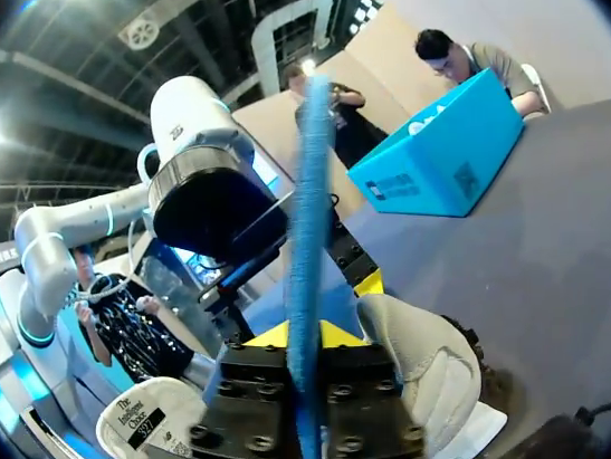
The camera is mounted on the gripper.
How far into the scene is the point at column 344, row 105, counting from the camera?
It's about 162.9 cm away.
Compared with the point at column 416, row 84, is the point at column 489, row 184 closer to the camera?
Yes.
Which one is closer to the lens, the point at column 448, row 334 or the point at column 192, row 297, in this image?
The point at column 448, row 334 is closer to the camera.
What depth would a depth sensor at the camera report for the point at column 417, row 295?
Roughly 25.1 cm.
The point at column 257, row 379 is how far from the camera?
Approximately 7.1 cm.
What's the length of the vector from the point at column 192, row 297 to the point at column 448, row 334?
255.7 cm or so.
